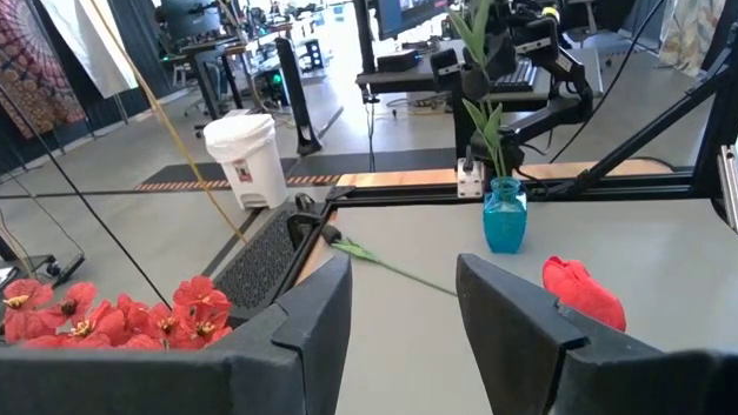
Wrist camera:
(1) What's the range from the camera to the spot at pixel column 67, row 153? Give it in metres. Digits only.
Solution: 4.6
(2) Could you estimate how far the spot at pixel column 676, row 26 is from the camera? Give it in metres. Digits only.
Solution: 3.5
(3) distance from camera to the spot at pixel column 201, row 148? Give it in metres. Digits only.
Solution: 3.8
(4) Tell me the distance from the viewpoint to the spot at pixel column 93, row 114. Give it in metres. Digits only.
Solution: 4.7
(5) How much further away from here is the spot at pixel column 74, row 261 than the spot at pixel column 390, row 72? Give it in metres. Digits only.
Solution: 1.0
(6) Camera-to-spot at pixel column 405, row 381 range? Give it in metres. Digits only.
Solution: 0.5
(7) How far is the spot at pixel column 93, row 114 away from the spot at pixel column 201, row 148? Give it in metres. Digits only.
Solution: 2.0
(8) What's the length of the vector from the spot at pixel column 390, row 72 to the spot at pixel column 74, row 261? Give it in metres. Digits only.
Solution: 2.3
